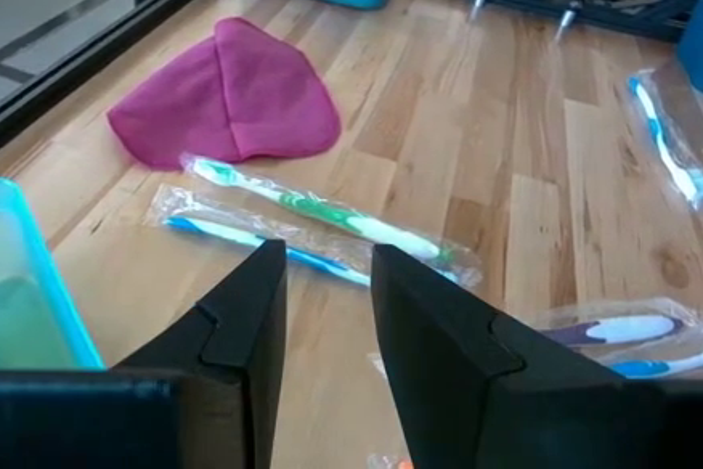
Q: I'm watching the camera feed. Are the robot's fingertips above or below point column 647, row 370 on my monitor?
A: above
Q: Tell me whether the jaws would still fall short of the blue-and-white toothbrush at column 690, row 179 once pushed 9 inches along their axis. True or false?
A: true
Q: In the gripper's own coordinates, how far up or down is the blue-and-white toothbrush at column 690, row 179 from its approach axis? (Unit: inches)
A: down by 3.1 inches
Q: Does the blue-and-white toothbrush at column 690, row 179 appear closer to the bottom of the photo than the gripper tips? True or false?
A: false
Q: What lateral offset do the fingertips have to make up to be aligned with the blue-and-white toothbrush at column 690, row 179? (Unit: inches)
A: right by 12.3 inches
